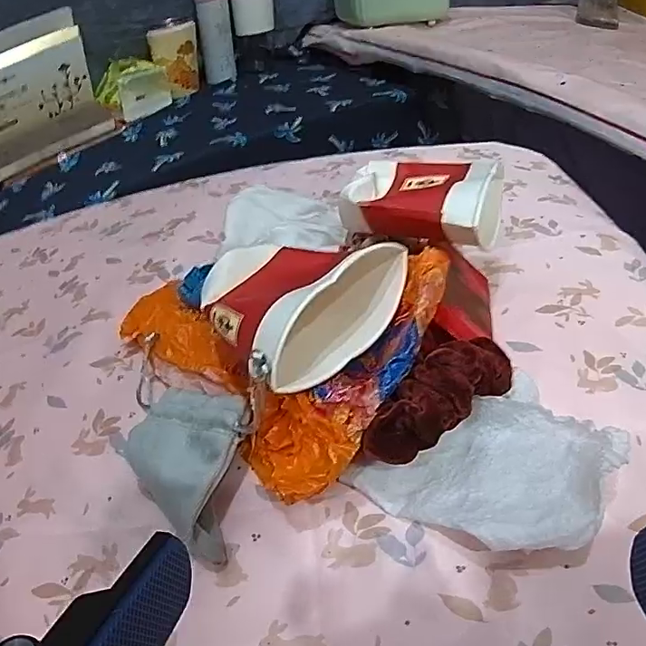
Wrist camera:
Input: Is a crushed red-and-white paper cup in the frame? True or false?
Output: True.
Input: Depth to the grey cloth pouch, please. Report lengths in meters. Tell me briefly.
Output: The grey cloth pouch has a depth from the camera of 0.249 metres.
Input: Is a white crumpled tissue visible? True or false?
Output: True.
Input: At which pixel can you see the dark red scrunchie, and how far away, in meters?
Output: column 437, row 394, 0.236 metres
